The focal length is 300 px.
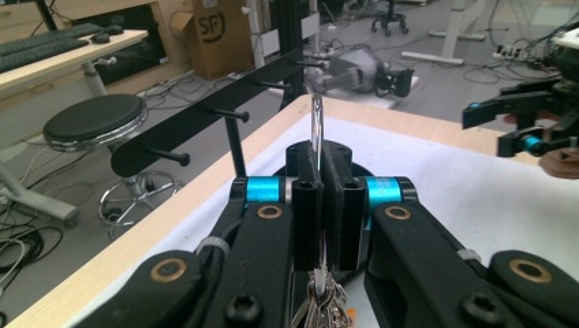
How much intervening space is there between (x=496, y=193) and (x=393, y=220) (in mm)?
415

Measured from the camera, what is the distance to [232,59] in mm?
2538

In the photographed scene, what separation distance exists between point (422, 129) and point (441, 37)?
2.821 metres

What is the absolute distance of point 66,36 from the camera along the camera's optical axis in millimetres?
1340

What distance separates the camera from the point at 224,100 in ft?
0.875

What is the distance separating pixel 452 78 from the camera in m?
2.177

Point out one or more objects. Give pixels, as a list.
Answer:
- ring (316,119)

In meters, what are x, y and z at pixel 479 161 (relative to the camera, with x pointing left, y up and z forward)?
(-0.291, 0.003, 0.451)

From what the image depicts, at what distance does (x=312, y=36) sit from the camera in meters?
2.600

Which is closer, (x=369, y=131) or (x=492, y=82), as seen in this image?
(x=369, y=131)

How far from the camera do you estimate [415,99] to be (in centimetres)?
198.4

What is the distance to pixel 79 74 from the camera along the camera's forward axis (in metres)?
1.568

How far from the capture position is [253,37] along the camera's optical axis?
209.6 cm

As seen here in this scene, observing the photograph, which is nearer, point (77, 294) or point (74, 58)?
point (77, 294)

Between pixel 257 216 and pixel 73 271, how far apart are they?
54.18 inches

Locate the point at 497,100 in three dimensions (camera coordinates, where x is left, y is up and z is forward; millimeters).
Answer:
(-237, 73, 335)

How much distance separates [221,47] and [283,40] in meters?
1.319

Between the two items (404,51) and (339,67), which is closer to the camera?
(339,67)
